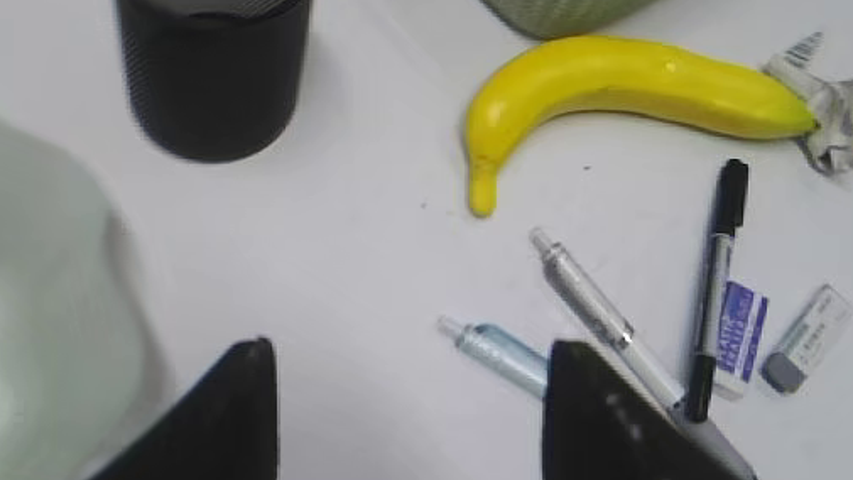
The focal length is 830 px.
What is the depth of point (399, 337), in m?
0.354
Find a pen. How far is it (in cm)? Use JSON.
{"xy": [727, 215], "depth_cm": 39.8}
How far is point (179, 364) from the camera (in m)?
0.333
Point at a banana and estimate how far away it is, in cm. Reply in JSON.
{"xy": [581, 73], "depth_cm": 40.1}
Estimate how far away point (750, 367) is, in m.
0.366
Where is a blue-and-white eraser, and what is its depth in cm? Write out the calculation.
Position in the image: (742, 305)
Edge pixels: (726, 397), (748, 290)
Size in pixels = sqrt((748 - 726)^2 + (397 - 290)^2) = 109 px
Real size: about 5.1 cm
Distance from the camera = focal length * real size / size in pixels = 830 * 5.1 / 109 = 38.8 cm
